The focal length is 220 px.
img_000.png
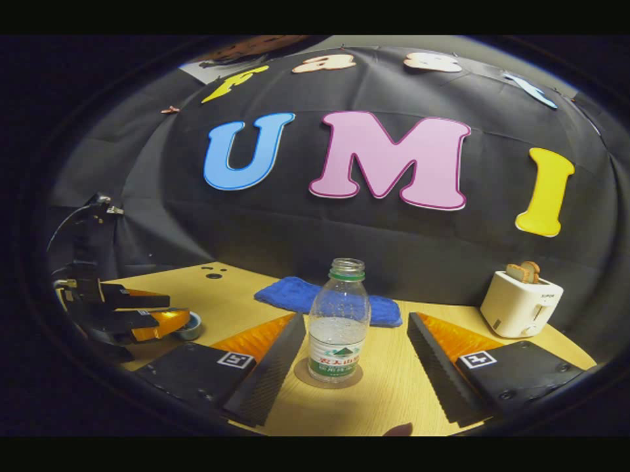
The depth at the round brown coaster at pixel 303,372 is 257 millimetres.
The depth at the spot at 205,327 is 355 millimetres.
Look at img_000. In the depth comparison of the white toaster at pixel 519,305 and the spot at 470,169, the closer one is the white toaster at pixel 519,305.
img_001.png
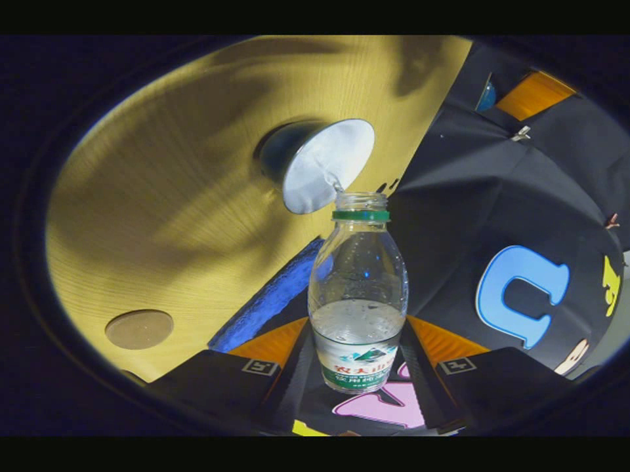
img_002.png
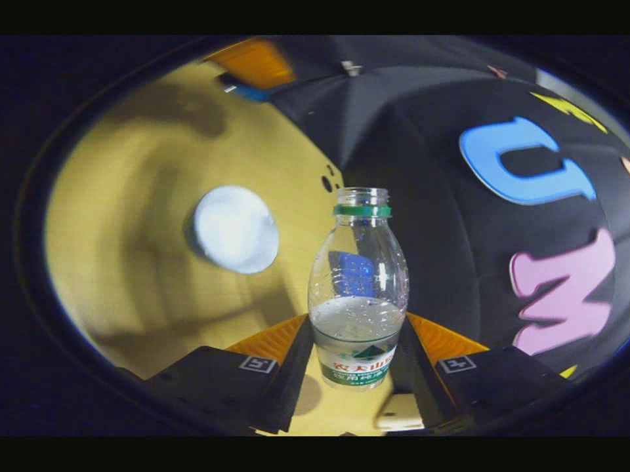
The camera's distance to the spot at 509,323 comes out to 298 millimetres.
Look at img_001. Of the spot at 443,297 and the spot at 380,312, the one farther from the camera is the spot at 443,297.
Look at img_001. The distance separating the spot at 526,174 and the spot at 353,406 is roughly 900 millimetres.
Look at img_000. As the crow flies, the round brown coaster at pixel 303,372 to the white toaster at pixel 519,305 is 495 millimetres.
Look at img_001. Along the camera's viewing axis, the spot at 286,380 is 70 millimetres out.
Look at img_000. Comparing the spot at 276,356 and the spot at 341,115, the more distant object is the spot at 341,115.
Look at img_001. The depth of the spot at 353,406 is 326 millimetres.
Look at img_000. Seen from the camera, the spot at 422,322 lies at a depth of 113 millimetres.
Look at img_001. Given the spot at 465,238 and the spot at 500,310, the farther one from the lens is the spot at 465,238.
